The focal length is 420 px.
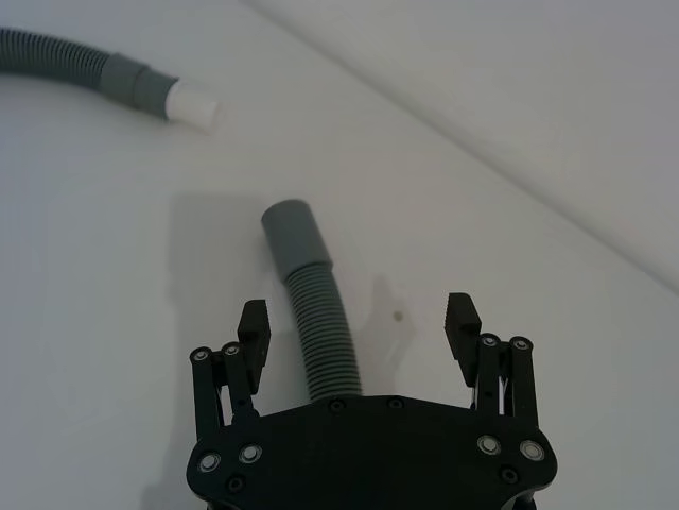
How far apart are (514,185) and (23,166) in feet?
0.949

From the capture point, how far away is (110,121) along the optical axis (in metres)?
0.230

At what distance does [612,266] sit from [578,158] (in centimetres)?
7.4

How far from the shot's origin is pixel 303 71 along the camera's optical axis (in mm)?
293

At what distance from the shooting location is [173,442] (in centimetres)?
16.1

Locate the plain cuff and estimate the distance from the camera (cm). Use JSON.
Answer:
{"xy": [298, 235], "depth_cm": 19.9}

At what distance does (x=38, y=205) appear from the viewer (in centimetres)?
19.5

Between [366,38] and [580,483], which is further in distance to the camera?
[366,38]

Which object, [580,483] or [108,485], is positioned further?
[580,483]

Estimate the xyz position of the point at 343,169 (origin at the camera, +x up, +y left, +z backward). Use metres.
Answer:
(0.052, -0.001, -0.257)

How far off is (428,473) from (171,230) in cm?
16.5

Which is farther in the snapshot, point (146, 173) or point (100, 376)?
point (146, 173)

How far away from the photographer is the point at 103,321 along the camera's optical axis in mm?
177

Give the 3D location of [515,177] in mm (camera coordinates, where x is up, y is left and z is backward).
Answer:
(54, -122, -292)

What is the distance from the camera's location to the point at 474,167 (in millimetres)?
287

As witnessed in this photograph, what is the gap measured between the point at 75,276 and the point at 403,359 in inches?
6.12

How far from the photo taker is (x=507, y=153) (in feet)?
0.936

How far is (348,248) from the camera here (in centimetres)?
23.0
